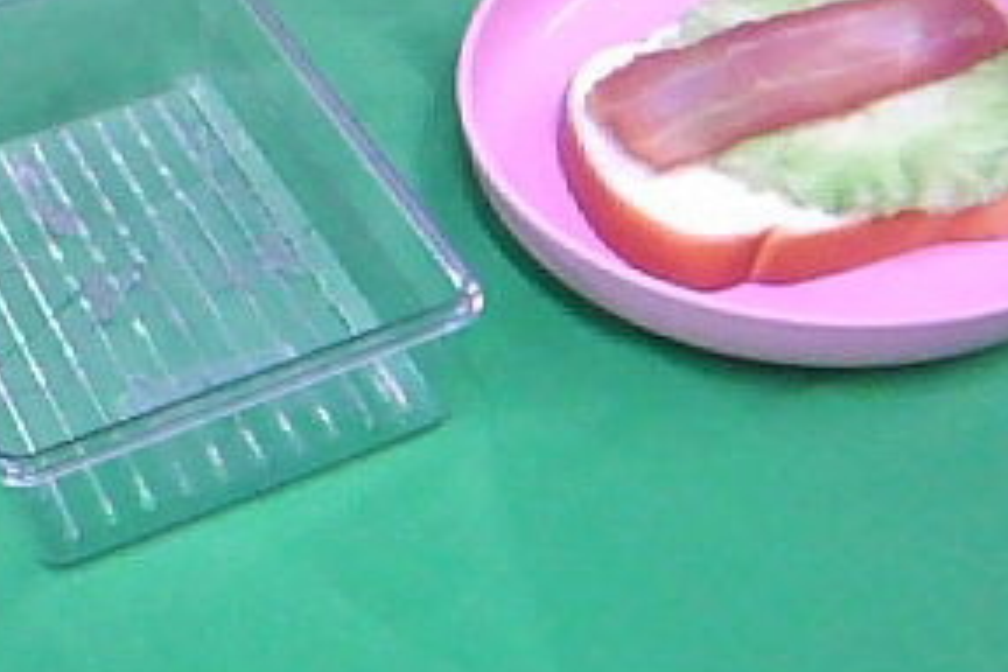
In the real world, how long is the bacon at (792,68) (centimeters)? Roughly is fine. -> 13
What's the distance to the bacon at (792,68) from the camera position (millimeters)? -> 511
